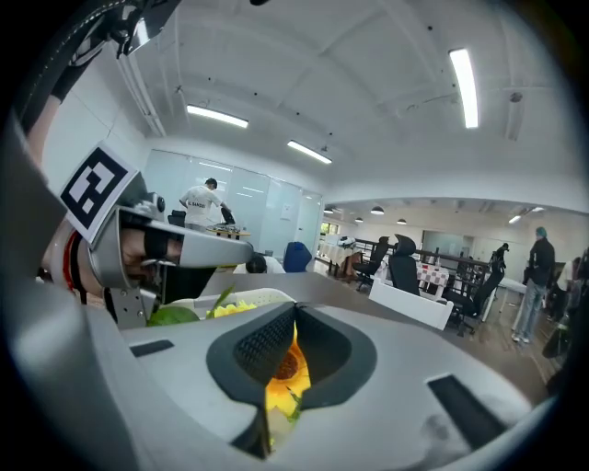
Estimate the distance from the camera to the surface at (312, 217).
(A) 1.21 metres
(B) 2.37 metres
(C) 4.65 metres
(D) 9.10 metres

C

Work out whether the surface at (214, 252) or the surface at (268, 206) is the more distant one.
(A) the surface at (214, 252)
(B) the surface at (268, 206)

B

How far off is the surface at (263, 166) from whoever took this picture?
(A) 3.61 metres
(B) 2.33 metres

A

